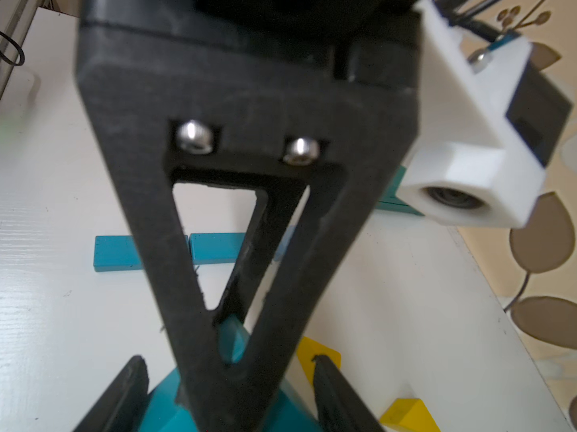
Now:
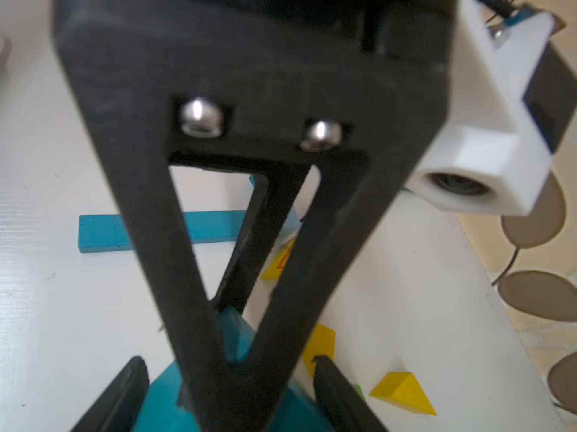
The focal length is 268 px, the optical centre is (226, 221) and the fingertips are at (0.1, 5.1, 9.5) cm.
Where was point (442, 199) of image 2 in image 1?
[440, 213]
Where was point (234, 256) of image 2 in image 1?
[236, 267]
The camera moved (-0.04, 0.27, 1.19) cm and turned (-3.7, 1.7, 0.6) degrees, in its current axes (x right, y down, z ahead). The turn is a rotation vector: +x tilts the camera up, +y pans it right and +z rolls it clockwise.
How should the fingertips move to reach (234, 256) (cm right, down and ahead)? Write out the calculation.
Match in image 1: (236, 267)
Lens distortion: small
With the camera's turn undone = (236, 267) rotated by (3.7, -1.7, -0.6) degrees = (228, 249)
Disparity in y = 249 - 256 = -7 px, too small to triangulate
Depth by eye: about 10.2 cm
Right of the camera = (x - centre x) * depth / focal length = (234 - 226) * 10.2 / 268 = 0.3 cm
Down from the camera = (y - centre y) * depth / focal length = (256 - 221) * 10.2 / 268 = 1.3 cm
From the fingertips = (right, down, depth) - fingertips = (0.3, 1.3, 10.2) - (0.1, 5.1, 9.5) = (0.2, -3.8, 0.7) cm
Would the fingertips close on that exact spot? no
